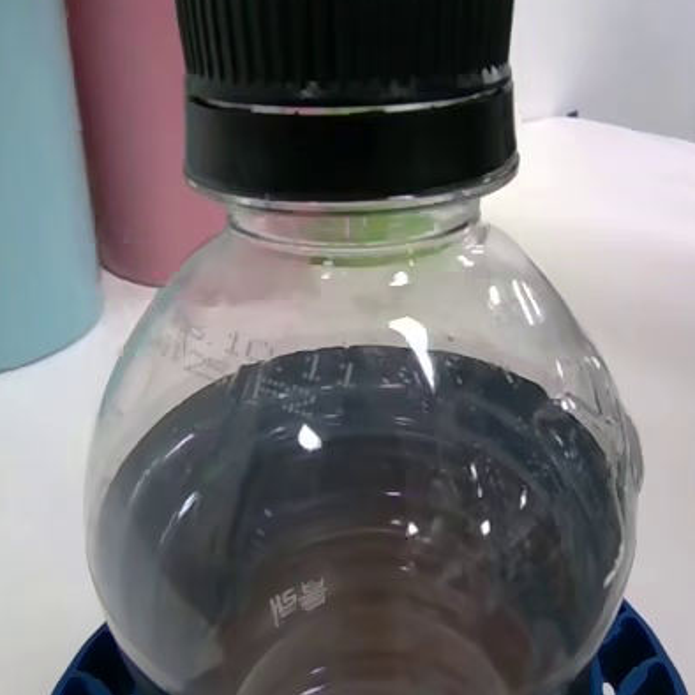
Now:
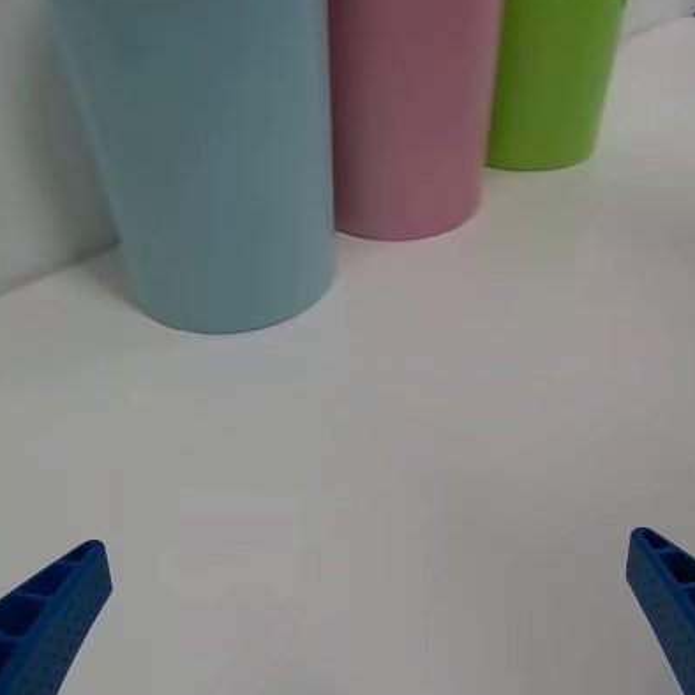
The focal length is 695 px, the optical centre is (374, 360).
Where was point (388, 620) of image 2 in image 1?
out of view
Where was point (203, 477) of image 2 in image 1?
out of view
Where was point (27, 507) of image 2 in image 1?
out of view
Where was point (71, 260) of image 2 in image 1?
out of view
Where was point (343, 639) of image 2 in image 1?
out of view
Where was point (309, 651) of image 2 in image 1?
out of view
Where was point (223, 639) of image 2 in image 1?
out of view
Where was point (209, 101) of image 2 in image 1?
out of view
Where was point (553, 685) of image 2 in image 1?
out of view
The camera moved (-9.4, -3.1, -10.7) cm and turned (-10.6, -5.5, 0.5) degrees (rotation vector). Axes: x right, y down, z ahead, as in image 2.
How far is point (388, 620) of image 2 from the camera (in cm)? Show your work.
Match in image 1: out of view, so can't triangulate
Estimated depth ≈ 30.8 cm
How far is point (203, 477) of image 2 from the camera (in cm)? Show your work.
Match in image 1: out of view, so can't triangulate
Estimated depth ≈ 37.4 cm
